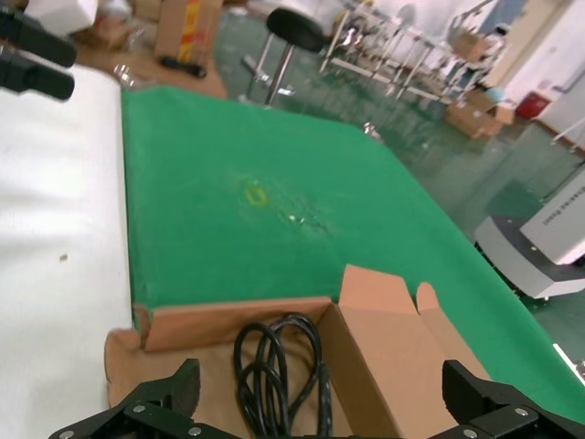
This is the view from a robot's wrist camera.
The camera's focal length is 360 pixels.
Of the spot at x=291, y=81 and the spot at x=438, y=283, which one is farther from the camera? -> the spot at x=291, y=81
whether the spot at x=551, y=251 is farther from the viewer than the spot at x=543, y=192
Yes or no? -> no
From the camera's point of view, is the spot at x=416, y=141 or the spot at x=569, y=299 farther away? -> the spot at x=416, y=141
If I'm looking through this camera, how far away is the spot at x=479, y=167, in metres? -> 3.79 meters
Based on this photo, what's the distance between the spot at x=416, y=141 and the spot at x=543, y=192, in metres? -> 1.59 meters
